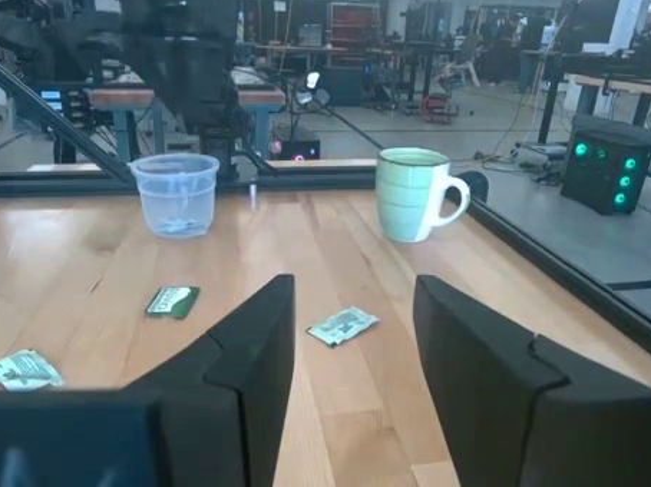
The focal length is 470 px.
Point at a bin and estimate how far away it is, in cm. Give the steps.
Location: (174, 194)
Edges: (141, 198), (213, 192)
Span in the image = sqrt((213 - 141)**2 + (198 - 192)**2) = 72 px
Real span ~ 8.8 cm
Depth = focal length * real span / span in the image = 470 * 8.8 / 72 = 57.4 cm
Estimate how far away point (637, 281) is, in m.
2.426
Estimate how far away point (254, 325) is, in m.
0.079
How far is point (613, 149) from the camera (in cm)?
323.7
